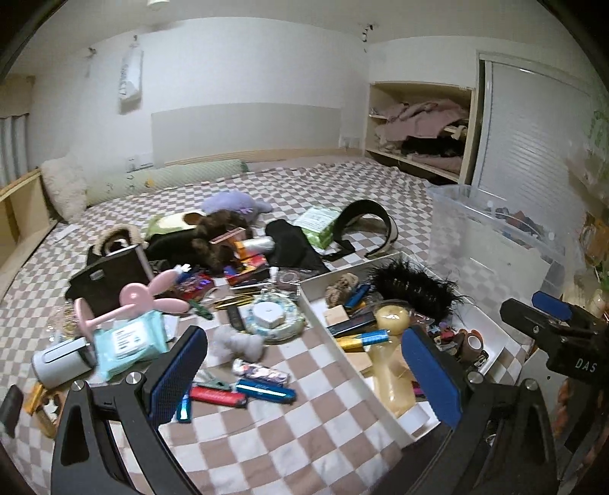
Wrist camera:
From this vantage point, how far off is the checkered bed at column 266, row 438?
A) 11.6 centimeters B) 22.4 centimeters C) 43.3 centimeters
B
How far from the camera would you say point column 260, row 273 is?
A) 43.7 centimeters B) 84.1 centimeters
A
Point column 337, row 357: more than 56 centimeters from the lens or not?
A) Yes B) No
B
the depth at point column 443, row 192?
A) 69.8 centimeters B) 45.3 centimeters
B
